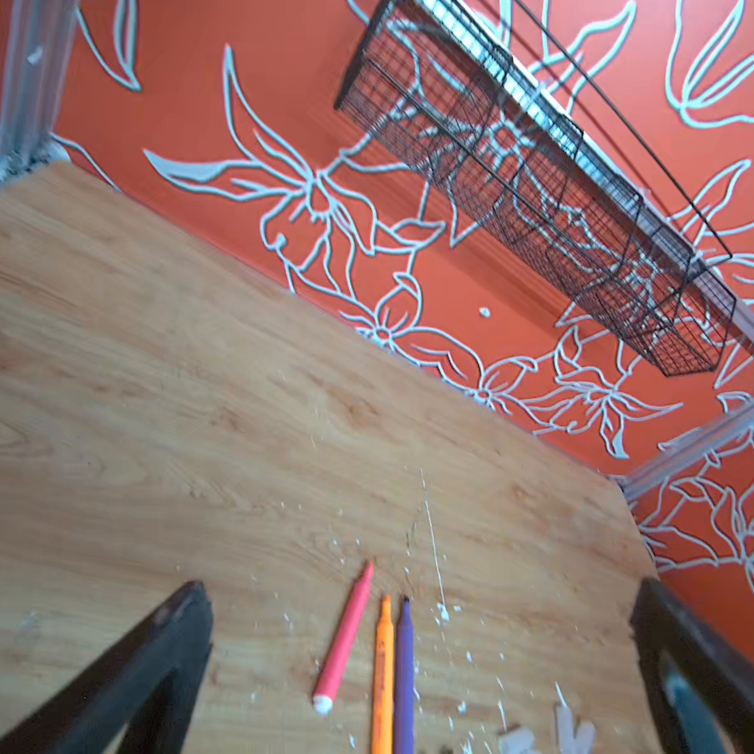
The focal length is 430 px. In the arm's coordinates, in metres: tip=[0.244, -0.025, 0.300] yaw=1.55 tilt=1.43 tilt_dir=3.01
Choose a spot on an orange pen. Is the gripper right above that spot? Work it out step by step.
Orange pen: pixel (384, 636)
Spot straight below the gripper: below the image
Offset right in the image ~ 0.170 m
Offset up in the image ~ 0.122 m
Image right, in the arm's axes = (cos(yaw), sin(yaw)) = (cos(1.55), sin(1.55)) = (0.021, 1.000)
Image up, in the arm's axes = (-sin(yaw), cos(yaw)) = (-1.000, 0.021)
Move = offset right * image right + offset up * image up = 0.170 * (0.021, 1.000) + 0.122 * (-1.000, 0.021) = (-0.118, 0.173) m
New position = tip + move = (0.244, -0.025) + (-0.118, 0.173) = (0.126, 0.148) m
Distance to move = sqrt((-0.118)**2 + 0.173**2) = 0.209 m
Lined up (within 0.02 m)? 0.209 >= 0.02, so no
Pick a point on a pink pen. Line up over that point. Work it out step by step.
Pink pen: pixel (342, 644)
Spot straight below the gripper: below the image
Offset right in the image ~ 0.127 m
Offset up in the image ~ 0.105 m
Image right, in the arm's axes = (cos(yaw), sin(yaw)) = (cos(1.55), sin(1.55)) = (0.021, 1.000)
Image up, in the arm's axes = (-sin(yaw), cos(yaw)) = (-1.000, 0.021)
Move = offset right * image right + offset up * image up = 0.127 * (0.021, 1.000) + 0.105 * (-1.000, 0.021) = (-0.102, 0.129) m
New position = tip + move = (0.244, -0.025) + (-0.102, 0.129) = (0.142, 0.104) m
Distance to move = sqrt((-0.102)**2 + 0.129**2) = 0.164 m
Lined up to begin with (within 0.02 m)? 0.164 >= 0.02, so no
